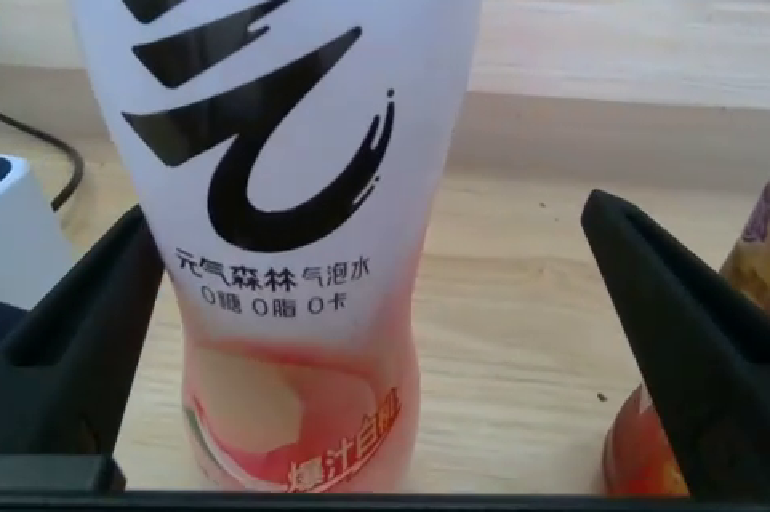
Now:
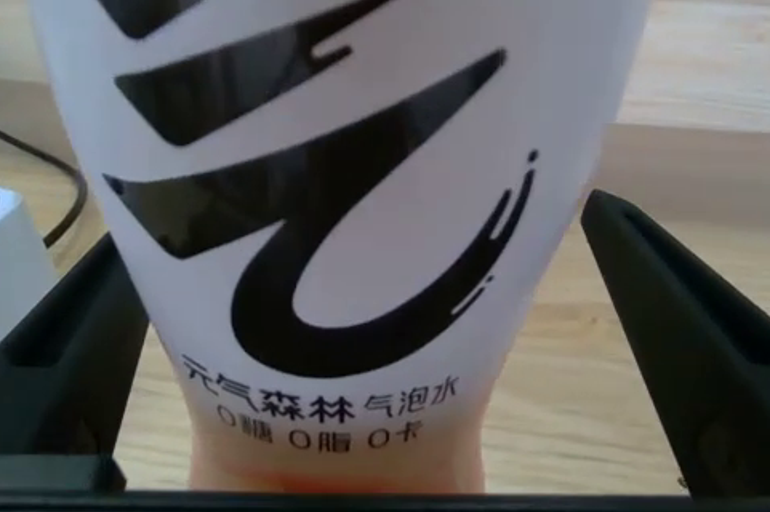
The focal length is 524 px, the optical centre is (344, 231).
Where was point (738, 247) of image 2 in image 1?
[678, 207]
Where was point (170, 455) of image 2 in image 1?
[166, 384]
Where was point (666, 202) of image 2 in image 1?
[618, 169]
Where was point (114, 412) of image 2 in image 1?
on the gripper
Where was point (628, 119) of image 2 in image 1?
[590, 94]
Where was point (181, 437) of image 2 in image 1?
[175, 370]
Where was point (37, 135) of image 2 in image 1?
[33, 115]
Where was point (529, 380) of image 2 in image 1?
[479, 320]
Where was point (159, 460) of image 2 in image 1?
[156, 388]
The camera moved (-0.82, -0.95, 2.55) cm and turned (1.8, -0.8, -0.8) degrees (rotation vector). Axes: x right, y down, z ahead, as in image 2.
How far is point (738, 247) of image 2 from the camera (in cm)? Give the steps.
In image 1: (678, 207)
Lens distortion: small
With the camera's turn undone = (678, 207) rotated by (-1.8, 0.8, 0.8) degrees = (688, 228)
Parallax in x = 688 − 738 = -50 px
Pixels from centre = 688 − 344 = 344 px
Depth = (focal length × move right − pixels from centre × move ahead) ÷ parallax = (524 × (-0.82) − 344 × 2.55) ÷ (-50) = (-429.68 − 877.2) ÷ (-50) = -1306.88 ÷ (-50) = 26.1 cm
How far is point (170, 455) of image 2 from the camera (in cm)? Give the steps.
In image 1: (166, 384)
Lens distortion: small
With the camera's turn undone = (166, 384) rotated by (-1.8, 0.8, 0.8) degrees = (170, 399)
Parallax in y = 399 − 455 = -56 px
Pixels from centre = 399 − 231 = 168 px
Depth = (focal length × move down − pixels from centre × move ahead) ÷ parallax = (524 × (-0.95) − 168 × 2.55) ÷ (-56) = (-497.8 − 428.4) ÷ (-56) = -926.2 ÷ (-56) = 16.5 cm
